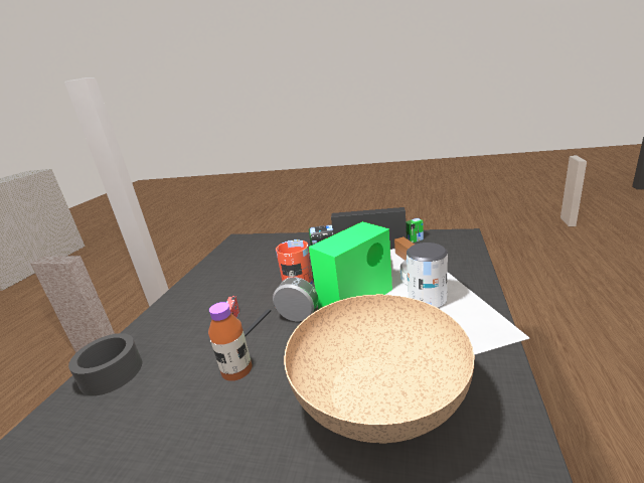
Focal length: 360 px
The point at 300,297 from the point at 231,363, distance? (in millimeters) approx. 171 mm
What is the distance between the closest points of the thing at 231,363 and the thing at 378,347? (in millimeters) approx. 91 mm
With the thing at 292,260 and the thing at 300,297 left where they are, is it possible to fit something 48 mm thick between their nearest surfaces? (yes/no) yes
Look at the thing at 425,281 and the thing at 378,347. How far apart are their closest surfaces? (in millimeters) approx. 91 mm
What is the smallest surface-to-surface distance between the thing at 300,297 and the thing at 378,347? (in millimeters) approx. 82 mm
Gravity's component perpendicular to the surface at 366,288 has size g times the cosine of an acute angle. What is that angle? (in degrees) approx. 90°
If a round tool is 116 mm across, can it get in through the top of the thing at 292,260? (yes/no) no
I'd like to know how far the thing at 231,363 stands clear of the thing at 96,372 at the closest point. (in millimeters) approx. 154 mm
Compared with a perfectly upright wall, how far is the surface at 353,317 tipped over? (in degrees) approx. 25°
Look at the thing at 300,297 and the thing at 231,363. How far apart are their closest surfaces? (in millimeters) approx. 110 mm
